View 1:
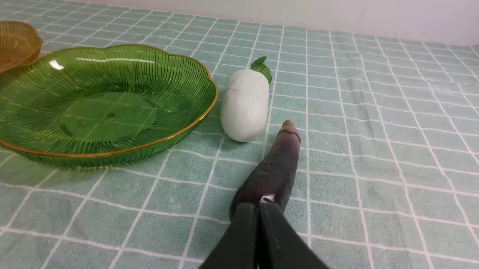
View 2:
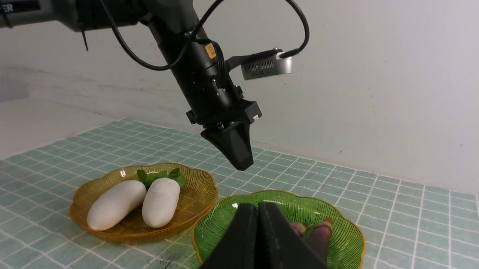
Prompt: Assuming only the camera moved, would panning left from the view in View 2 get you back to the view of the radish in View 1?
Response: yes

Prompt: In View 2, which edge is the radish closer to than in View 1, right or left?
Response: left

